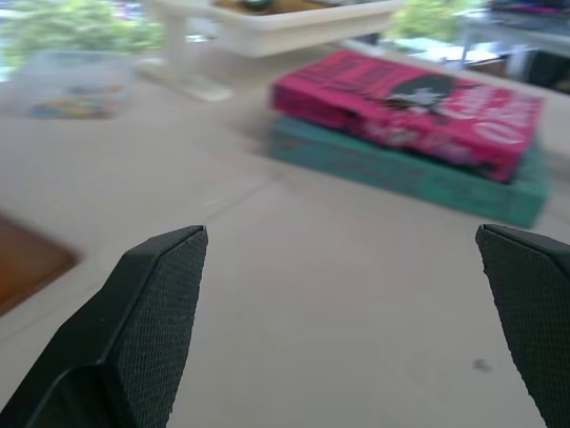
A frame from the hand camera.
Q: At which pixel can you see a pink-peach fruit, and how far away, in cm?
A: Not in view.
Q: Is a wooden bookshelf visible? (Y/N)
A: N.
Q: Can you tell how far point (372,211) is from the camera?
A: About 32.5 cm.
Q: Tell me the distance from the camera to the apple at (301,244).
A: Not found.
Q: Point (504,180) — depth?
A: About 31.5 cm.
